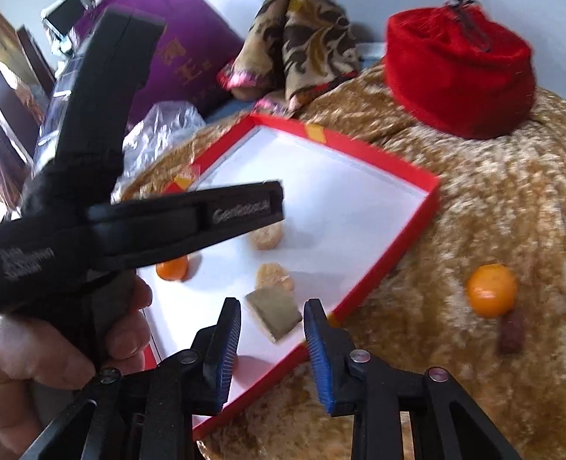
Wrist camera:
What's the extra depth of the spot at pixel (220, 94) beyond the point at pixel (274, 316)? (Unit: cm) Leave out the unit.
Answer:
34.1
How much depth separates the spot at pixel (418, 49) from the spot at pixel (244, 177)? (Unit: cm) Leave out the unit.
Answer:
12.5
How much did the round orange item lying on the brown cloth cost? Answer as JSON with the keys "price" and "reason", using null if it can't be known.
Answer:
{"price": null, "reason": "The photo shows no price for the item, so I can't tell what it cost."}
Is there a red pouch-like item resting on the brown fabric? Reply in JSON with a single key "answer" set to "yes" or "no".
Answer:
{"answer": "yes"}
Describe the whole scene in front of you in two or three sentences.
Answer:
A white tray or box lid with a red rim lies on a mottled brown, velvety cloth, with a few small objects inside it and a round orange item on the cloth to its right. A red pouch-like item, a patterned fabric and something purple sit towards the back. Your dark gripper jaws are at the bottom, and a hand is holding the black device at the left.
